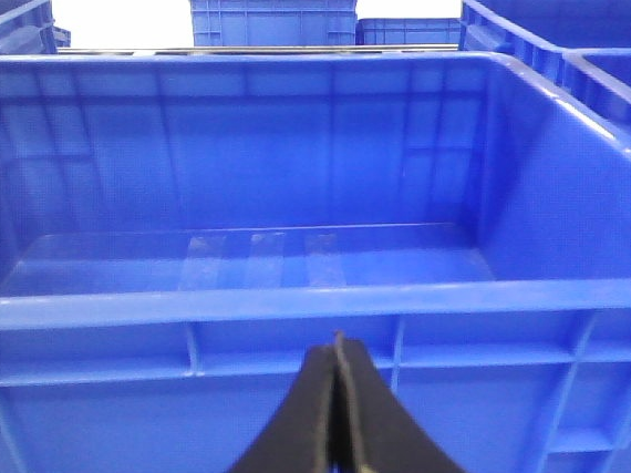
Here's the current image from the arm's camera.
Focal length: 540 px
In terms of distance to the camera, between the spot at (73, 357) and the spot at (132, 250) the larger belongs to the spot at (132, 250).
From the look of it, the spot at (254, 239) is 18.4 in from the camera.
From the viewpoint of this photo, the spot at (498, 401) is 7.9 in away.
Between the spot at (347, 134) and the spot at (298, 331), the one more in the foreground is the spot at (298, 331).
